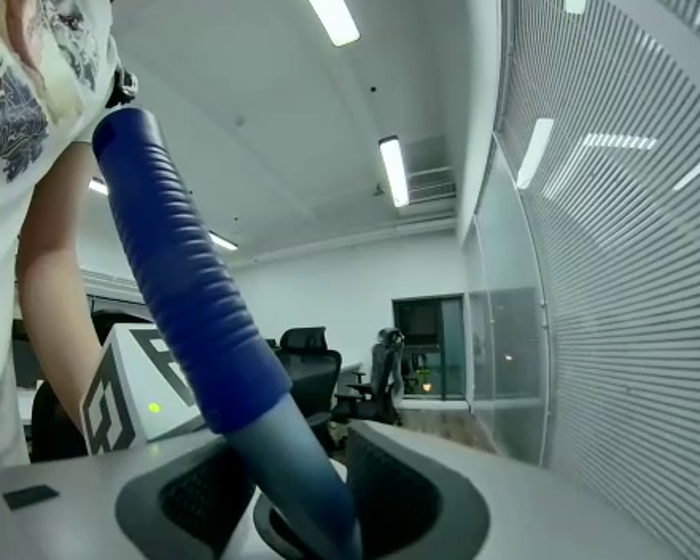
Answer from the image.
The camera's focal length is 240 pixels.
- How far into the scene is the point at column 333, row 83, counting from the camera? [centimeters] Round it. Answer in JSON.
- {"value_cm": 228}
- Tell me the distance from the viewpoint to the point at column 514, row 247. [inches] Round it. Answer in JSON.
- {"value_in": 65}
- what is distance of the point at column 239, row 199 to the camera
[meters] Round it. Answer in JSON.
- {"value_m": 3.71}
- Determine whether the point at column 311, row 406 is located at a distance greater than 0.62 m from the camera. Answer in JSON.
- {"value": true}
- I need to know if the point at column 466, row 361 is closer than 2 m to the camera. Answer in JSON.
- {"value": false}
